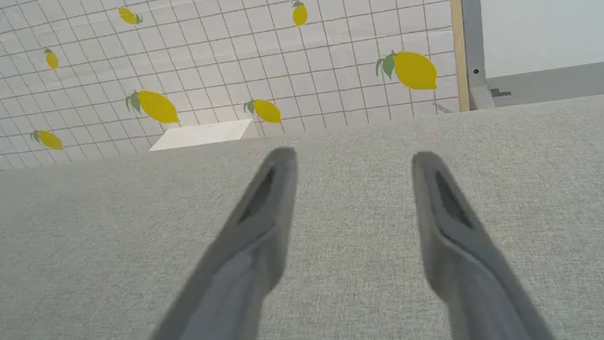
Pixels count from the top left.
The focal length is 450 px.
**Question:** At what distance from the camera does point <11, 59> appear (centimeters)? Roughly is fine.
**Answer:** Somewhere near 107 cm.

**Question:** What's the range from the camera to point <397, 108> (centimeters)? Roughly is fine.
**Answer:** Maybe 92 cm.

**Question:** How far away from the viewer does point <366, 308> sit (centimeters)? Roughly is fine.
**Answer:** 23 cm from the camera.

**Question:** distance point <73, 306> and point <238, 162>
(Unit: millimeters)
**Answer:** Straight line: 167 mm.

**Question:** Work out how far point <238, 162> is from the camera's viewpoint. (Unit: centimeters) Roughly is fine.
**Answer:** 41 cm from the camera.

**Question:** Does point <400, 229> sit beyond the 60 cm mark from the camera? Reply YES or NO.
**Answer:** NO

